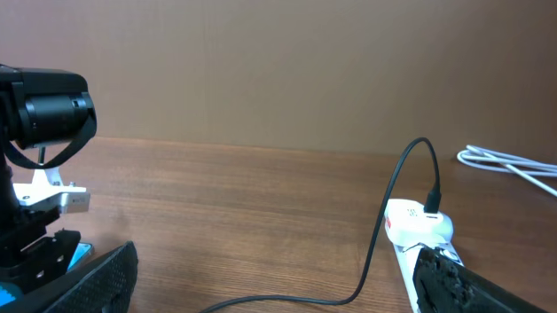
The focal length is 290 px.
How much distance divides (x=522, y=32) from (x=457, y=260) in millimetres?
457

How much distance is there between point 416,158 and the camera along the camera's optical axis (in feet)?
2.04

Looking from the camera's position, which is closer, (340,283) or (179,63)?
(340,283)

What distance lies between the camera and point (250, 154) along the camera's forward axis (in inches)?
24.20

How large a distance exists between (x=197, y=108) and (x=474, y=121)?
587mm

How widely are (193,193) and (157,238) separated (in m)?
0.11

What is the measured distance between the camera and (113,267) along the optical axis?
8.0 cm

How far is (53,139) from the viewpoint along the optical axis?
0.25 meters

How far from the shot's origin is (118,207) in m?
0.43

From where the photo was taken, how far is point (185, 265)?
1.101 ft

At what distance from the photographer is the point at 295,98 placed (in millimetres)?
606

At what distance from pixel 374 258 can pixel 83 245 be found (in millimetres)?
354

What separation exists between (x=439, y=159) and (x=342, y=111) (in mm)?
238

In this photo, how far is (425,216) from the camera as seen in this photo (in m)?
0.34

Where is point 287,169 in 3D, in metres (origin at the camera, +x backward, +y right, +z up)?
(-0.560, 0.018, -0.026)

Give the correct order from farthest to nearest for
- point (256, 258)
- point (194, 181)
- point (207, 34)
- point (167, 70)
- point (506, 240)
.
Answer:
point (167, 70)
point (207, 34)
point (194, 181)
point (506, 240)
point (256, 258)

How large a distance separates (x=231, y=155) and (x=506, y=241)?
0.48 m

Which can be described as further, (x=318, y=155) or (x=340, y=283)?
(x=318, y=155)

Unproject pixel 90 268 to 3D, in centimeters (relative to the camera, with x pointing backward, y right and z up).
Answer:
(-7.3, -4.9, -2.9)

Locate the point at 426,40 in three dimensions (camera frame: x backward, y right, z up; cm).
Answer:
(-53.4, 27.5, 21.7)

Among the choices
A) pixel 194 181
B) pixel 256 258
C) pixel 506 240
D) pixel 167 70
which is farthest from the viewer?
pixel 167 70

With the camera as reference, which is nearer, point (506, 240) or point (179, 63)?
point (506, 240)

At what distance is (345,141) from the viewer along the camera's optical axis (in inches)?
24.96
